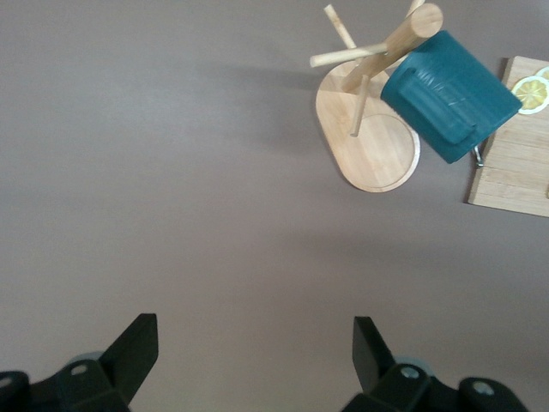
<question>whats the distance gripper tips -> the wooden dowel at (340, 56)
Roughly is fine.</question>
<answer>~25 centimeters.</answer>
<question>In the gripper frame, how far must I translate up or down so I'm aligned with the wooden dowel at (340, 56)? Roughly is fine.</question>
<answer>Up by 19 centimeters.</answer>
